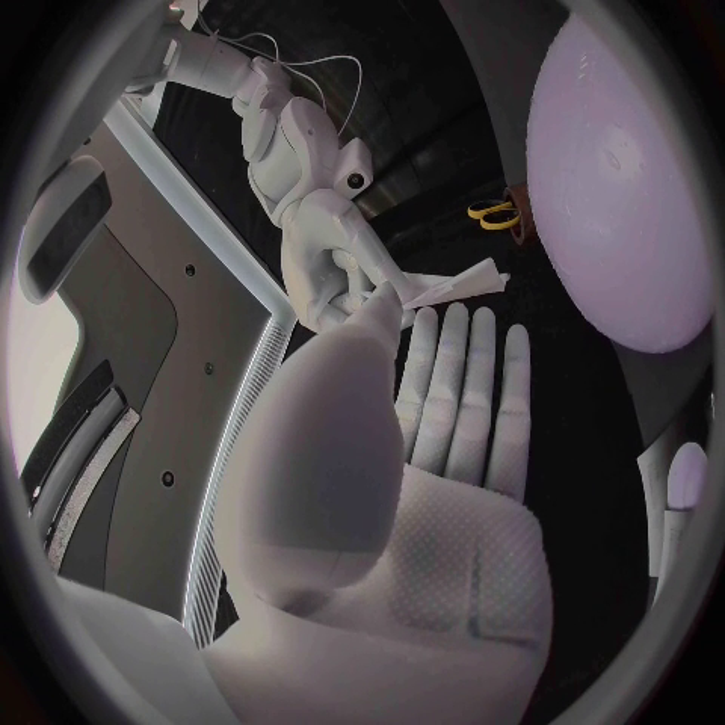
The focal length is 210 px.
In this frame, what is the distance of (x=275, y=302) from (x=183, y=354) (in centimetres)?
71.3

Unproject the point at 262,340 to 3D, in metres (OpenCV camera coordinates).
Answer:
(-0.724, -0.133, 1.326)

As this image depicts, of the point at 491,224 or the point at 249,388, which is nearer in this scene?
the point at 491,224

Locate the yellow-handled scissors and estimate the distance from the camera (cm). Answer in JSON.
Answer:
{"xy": [496, 216], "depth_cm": 25.2}

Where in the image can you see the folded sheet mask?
(455, 283)

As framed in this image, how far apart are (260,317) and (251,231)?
0.526m

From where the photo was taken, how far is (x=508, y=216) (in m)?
0.242

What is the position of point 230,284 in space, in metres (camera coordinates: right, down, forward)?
(-0.942, -0.445, 1.205)

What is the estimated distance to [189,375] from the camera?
3.194 ft

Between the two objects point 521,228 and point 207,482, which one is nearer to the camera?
point 521,228

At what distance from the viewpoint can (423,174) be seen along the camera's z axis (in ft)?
2.682

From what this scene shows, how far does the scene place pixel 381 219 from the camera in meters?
1.032

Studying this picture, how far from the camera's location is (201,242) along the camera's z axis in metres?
1.058

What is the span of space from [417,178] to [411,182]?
34 millimetres

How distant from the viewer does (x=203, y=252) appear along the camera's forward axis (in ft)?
3.497

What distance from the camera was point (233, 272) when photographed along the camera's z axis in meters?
1.222

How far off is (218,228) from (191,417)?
107.1 centimetres

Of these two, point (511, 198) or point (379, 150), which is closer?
point (511, 198)

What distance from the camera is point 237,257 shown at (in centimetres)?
124.6
